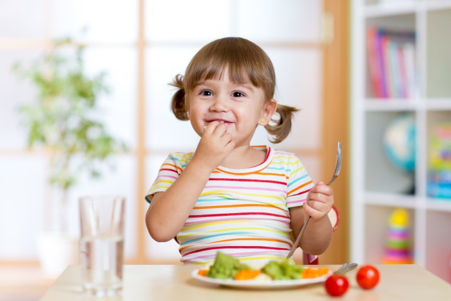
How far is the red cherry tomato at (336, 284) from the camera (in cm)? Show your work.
Endpoints: (324, 285), (349, 285)
Physical size ≈ 3.3 cm
Size in the image = 349 - 324 = 25 px
Focal length ≈ 1090 px
Depth = focal length * physical size / size in the image = 1090 * 3.3 / 25 = 143.9 cm
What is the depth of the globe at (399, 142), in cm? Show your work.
Endpoints: (405, 114), (405, 171)
Physical size ≈ 21.6 cm
Size in the image = 171 - 114 = 57 px
Depth = focal length * physical size / size in the image = 1090 * 21.6 / 57 = 413.1 cm
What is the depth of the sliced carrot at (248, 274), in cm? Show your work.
Endpoints: (235, 275), (259, 273)
Physical size ≈ 3.3 cm
Size in the image = sqrt((259 - 235)^2 + (275 - 273)^2) = 24 px
Depth = focal length * physical size / size in the image = 1090 * 3.3 / 24 = 149.9 cm
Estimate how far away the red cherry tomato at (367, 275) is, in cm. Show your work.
Endpoints: (367, 264), (367, 289)
Physical size ≈ 3.4 cm
Size in the image = 289 - 264 = 25 px
Depth = focal length * physical size / size in the image = 1090 * 3.4 / 25 = 148.2 cm
